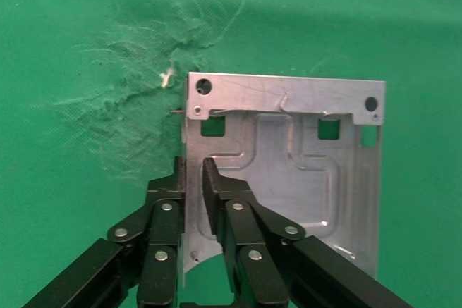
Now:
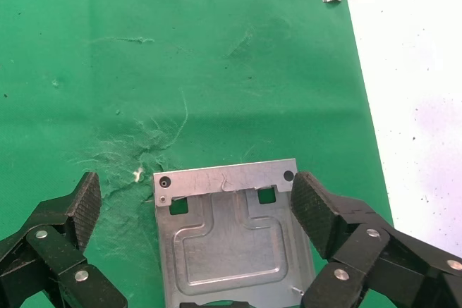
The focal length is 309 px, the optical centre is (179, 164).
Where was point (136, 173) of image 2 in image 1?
[164, 75]
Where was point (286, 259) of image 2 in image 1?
[337, 213]
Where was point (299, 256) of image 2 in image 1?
[355, 210]
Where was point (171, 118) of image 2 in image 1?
[219, 4]
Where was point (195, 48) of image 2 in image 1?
out of view
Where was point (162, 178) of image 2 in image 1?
[200, 81]
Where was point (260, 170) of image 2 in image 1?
[335, 91]
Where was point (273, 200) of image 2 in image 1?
[335, 137]
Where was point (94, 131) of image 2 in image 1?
[112, 8]
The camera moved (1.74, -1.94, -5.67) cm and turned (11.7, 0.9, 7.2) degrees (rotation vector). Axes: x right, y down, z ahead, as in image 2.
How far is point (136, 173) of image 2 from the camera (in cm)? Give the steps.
In image 1: (164, 75)
Lens distortion: small
Without the rotation = (164, 75) rotated by (-11.7, -0.9, -7.2) degrees = (153, 143)
Shift in y = 143 − 173 = -30 px
Pixels from centre = 143 − 164 = -21 px
Depth = (focal length × move down − pixels from centre × move ahead) ÷ shift = (309 × (-1.94) − (-21) × (-5.67)) ÷ (-30) = (-599.46 − 119.07) ÷ (-30) = -718.53 ÷ (-30) = 24.0 cm
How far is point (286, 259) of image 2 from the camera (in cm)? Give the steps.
In image 1: (337, 213)
Lens distortion: small
Without the rotation = (337, 213) rotated by (-11.7, -0.9, -7.2) degrees = (348, 259)
Shift in x = 348 − 286 = 62 px
Pixels from centre = 348 − 179 = 169 px
Depth = (focal length × move right − pixels from centre × move ahead) ÷ shift = (309 × 1.74 − 169 × (-5.67)) ÷ 62 = (537.66 − (-958.23)) ÷ 62 = 1495.89 ÷ 62 = 24.1 cm
